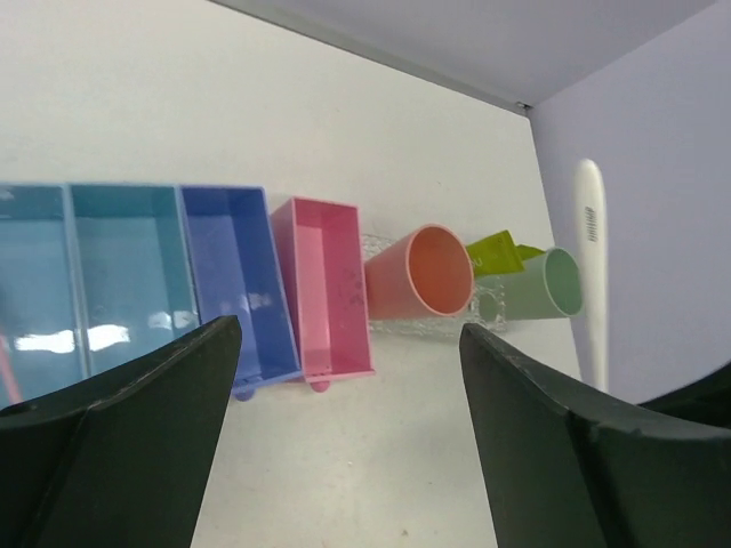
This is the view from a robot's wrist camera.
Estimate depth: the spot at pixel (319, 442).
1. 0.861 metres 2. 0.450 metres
2
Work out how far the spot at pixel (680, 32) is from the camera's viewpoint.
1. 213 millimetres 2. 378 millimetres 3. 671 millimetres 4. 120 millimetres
3
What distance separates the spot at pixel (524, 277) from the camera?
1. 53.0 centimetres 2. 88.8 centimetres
1
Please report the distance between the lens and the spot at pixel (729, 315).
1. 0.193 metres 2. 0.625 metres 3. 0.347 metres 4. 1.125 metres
2
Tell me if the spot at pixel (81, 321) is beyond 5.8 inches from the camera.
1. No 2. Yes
2
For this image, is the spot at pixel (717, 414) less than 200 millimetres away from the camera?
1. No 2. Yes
1
